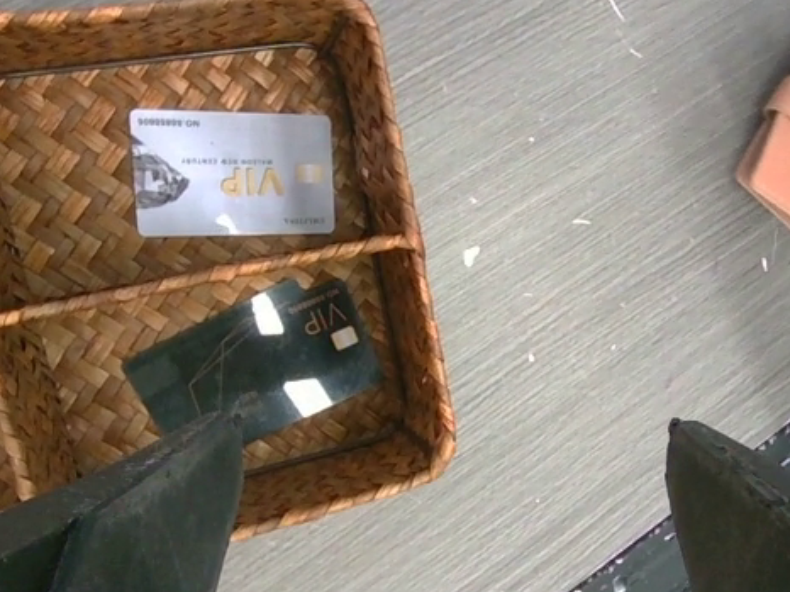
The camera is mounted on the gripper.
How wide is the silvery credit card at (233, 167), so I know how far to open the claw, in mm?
54
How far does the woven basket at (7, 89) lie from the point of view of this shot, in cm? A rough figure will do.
30
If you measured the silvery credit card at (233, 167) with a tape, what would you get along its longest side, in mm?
84
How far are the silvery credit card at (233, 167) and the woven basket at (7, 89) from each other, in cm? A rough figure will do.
9
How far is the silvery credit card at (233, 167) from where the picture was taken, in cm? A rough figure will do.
32
